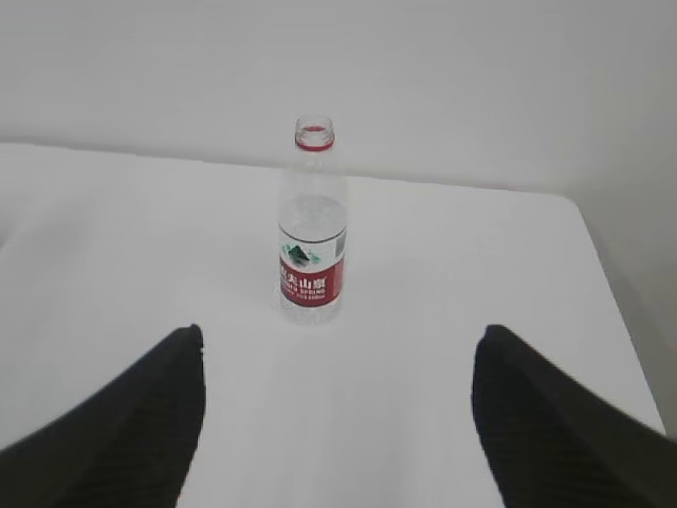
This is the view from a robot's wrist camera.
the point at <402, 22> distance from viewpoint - 580 millimeters
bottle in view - Yes
